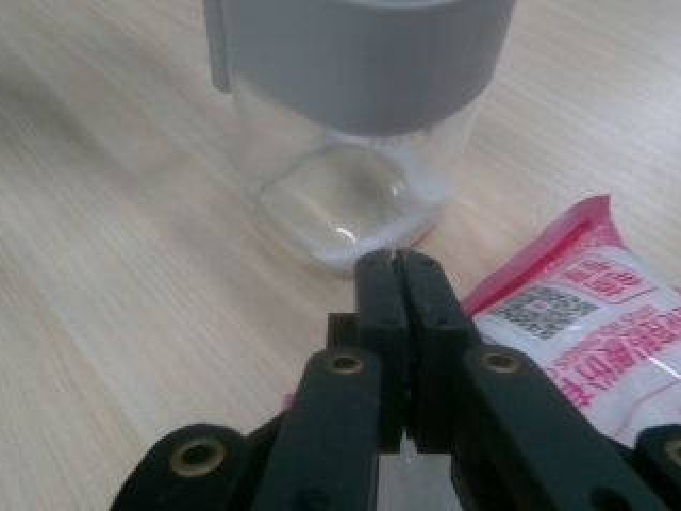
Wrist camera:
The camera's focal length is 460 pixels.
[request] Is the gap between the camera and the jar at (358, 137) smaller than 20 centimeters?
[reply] yes
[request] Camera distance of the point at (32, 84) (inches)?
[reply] Roughly 9.2 inches from the viewpoint.
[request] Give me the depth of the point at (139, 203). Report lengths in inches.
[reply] 7.6 inches.
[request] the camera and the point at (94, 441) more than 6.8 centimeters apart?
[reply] yes
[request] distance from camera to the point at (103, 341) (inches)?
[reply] About 6.1 inches.
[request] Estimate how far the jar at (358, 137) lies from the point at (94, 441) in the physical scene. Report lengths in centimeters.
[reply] Roughly 11.6 centimeters in a straight line.
